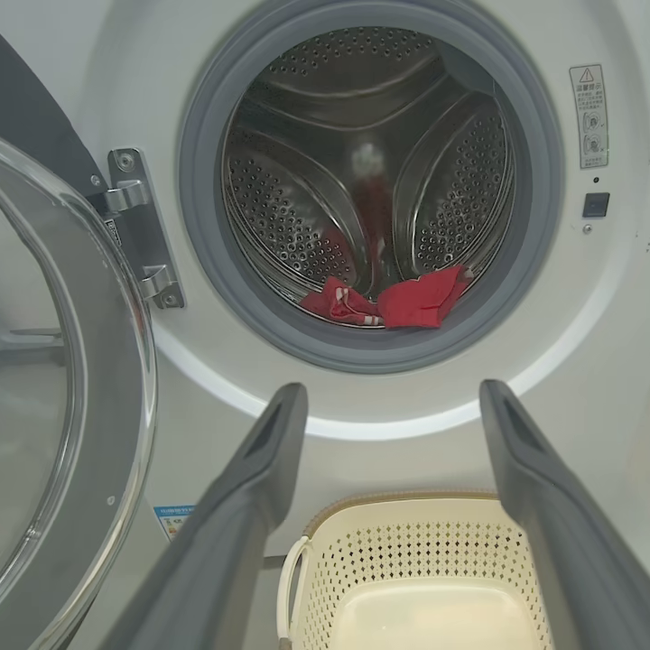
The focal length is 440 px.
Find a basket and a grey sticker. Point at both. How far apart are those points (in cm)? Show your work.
Basket: pixel (415, 574), depth ~ 54.5 cm
Grey sticker: pixel (588, 73), depth ~ 33.4 cm
Difference across the image ~ 51.0 cm
Depth difference = 54.5 - 33.4 = 21.1 cm
Straight-line distance = sqrt(difference across the image**2 + depth difference**2) = sqrt(51.0**2 + 21.1**2) = 55.2 cm
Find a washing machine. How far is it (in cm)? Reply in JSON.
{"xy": [187, 156], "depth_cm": 35.5}
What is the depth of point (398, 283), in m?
0.47
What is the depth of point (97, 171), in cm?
30.8
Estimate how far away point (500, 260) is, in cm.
41.1
